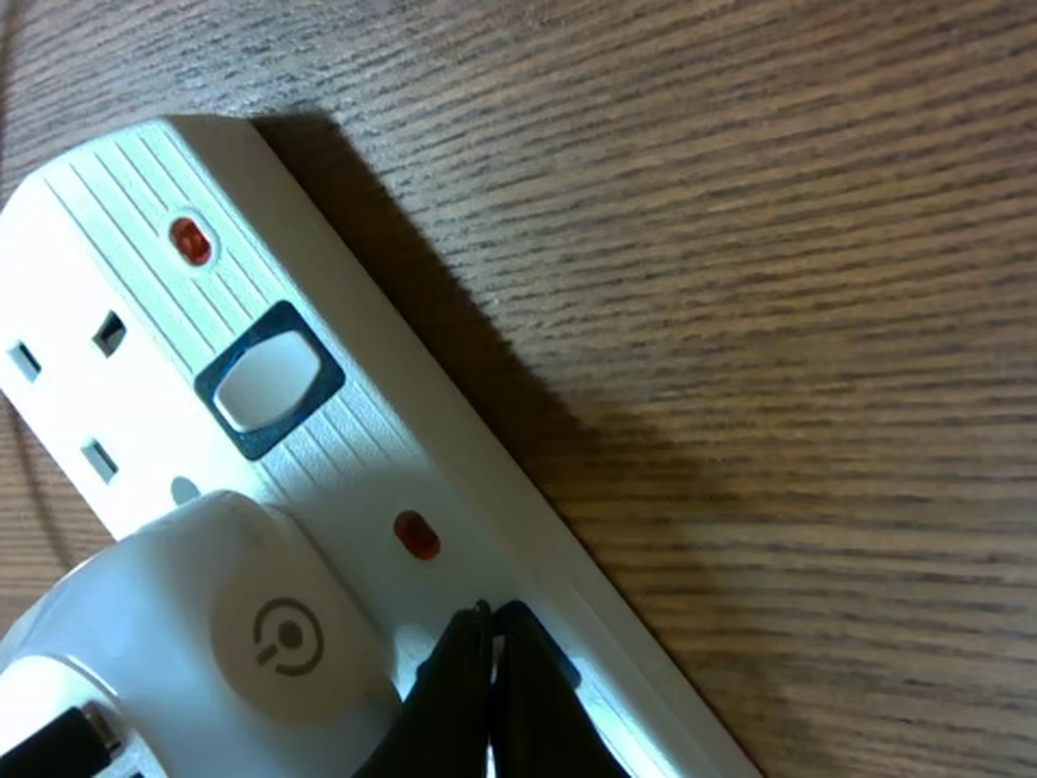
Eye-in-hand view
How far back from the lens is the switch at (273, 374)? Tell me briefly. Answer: The depth of the switch at (273, 374) is 0.102 meters.
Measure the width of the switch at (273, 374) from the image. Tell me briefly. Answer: The width of the switch at (273, 374) is 0.011 meters.
